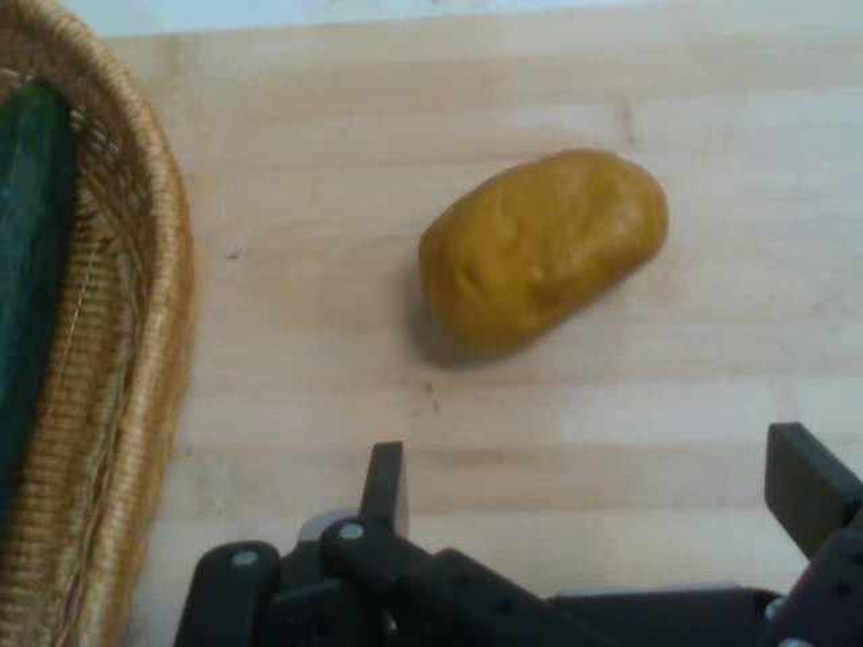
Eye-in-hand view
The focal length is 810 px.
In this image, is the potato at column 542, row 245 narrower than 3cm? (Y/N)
N
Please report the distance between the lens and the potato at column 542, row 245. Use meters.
The depth is 0.27m.
